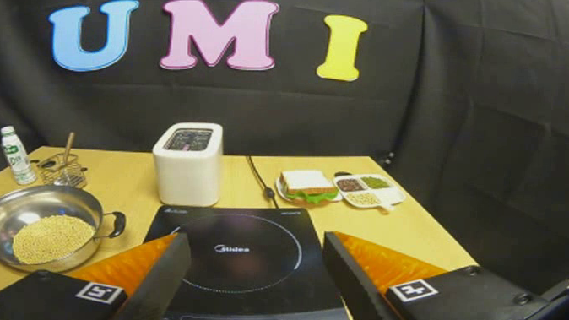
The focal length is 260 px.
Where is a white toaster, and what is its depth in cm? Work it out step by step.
Position in the image: (188, 149)
Opposite edges: (154, 164), (221, 164)
Size in pixels = 221 - 154 = 67 px
True size: about 12.6 cm
Distance = focal length * true size / size in pixels = 260 * 12.6 / 67 = 48.9 cm
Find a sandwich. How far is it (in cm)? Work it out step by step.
Position in the image: (305, 183)
Opposite edges: (280, 187), (335, 187)
Size in pixels = 335 - 280 = 55 px
True size: about 11.5 cm
Distance = focal length * true size / size in pixels = 260 * 11.5 / 55 = 54.4 cm
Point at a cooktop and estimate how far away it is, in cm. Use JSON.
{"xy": [256, 300], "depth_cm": 24.6}
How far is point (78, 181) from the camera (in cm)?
51.9
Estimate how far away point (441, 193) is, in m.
0.750
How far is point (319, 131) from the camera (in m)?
0.879
